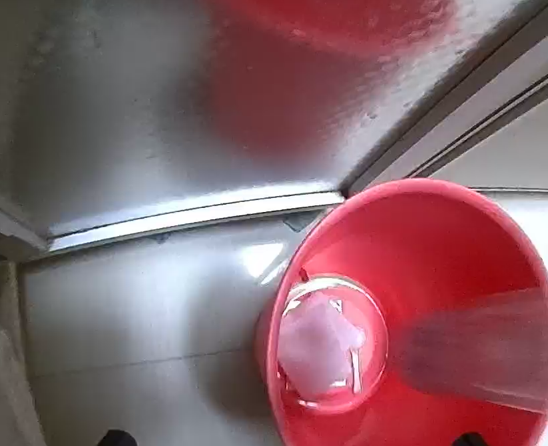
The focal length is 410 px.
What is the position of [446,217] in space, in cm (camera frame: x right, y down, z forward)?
(11.9, -0.8, 26.6)

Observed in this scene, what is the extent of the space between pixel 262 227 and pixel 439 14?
0.33 meters

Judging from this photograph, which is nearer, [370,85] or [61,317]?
[370,85]

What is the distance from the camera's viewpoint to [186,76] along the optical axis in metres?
0.18

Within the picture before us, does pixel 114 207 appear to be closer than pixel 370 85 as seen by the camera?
No

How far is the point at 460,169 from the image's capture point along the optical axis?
0.38m

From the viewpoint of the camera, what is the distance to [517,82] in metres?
0.21

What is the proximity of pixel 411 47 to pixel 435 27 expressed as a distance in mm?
19

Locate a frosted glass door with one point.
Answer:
(85, 71)

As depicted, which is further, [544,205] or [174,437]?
[544,205]

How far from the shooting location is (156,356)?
0.40 metres

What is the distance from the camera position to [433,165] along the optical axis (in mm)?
374

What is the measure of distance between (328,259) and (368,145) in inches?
5.56

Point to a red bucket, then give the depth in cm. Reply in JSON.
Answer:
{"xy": [451, 245], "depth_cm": 29.1}

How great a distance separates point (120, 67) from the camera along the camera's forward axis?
6.15 inches

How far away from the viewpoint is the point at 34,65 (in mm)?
136

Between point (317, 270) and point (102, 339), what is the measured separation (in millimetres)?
239

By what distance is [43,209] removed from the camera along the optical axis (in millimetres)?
281

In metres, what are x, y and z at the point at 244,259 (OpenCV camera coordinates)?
(-0.032, 0.039, 0.440)
